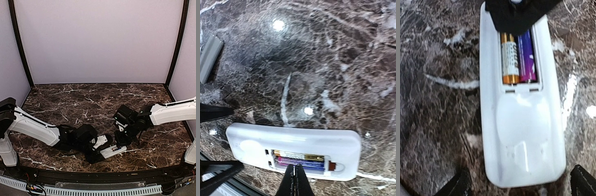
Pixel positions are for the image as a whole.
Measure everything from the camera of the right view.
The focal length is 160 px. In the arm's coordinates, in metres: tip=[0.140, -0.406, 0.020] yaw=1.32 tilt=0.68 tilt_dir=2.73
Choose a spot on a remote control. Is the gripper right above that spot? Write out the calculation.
Remote control: pixel (524, 136)
Spot straight below the gripper: (522, 175)
Error right in the image ~ 0.001 m
Error up in the image ~ 0.026 m
Image right, in the arm's axes = (cos(yaw), sin(yaw)) = (cos(1.32), sin(1.32)) = (0.248, 0.969)
Image up, in the arm's axes = (-sin(yaw), cos(yaw)) = (-0.969, 0.248)
Move = error right * image right + error up * image up = 0.001 * (0.248, 0.969) + 0.026 * (-0.969, 0.248) = (-0.025, 0.007) m
New position = tip + move = (0.140, -0.406) + (-0.025, 0.007) = (0.115, -0.399) m
Distance to move = sqrt((-0.025)**2 + 0.007**2) = 0.026 m
Lined up (within 0.02 m)? 0.026 >= 0.02, so no
